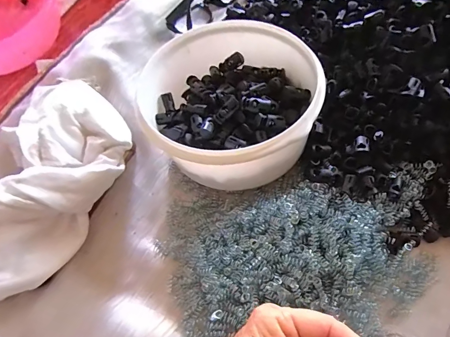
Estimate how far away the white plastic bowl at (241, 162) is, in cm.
32.5
